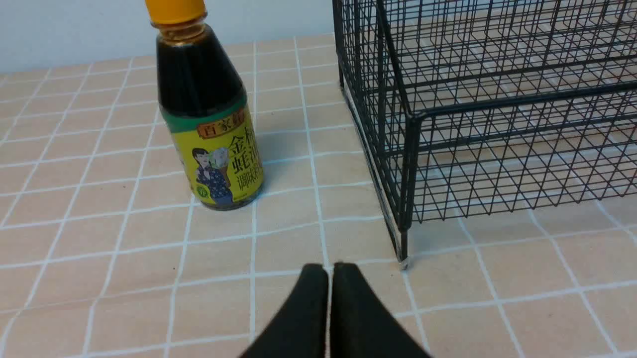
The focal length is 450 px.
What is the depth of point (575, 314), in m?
0.267
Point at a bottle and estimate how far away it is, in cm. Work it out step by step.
Position in the image: (204, 110)
Edges: (160, 110), (246, 92)
Apparent size = √((246 - 160)² + (110 - 92)²) = 88 px
Actual size ≈ 5.7 cm
Distance from the camera = focal length · actual size / apparent size = 450 · 5.7 / 88 = 29.1 cm
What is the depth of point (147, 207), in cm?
36.2
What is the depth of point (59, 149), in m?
0.428
